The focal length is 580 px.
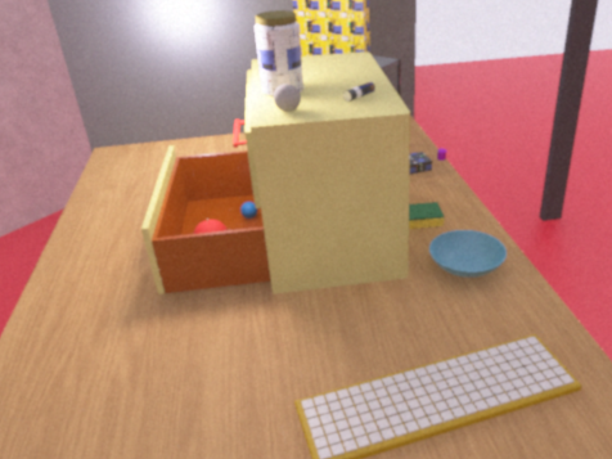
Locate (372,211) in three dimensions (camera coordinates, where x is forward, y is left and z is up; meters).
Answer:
(1.085, -0.127, 0.034)

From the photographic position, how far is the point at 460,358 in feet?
3.083

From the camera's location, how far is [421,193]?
148.2cm

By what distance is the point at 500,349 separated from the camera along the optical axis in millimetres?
948

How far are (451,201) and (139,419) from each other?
88.9 cm

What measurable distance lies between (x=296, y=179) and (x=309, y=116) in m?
0.114

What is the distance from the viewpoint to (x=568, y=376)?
882 mm

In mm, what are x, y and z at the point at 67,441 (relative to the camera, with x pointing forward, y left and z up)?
(899, 353, -316)

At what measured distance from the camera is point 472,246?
122.6cm

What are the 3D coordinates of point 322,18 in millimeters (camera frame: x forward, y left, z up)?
(1569, -46, 575)

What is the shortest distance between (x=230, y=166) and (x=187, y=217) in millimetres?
167

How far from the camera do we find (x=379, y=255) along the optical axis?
1.138m

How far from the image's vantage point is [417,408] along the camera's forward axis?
863 mm

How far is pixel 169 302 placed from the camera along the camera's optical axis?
3.844 feet

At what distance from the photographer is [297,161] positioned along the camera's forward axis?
40.27 inches
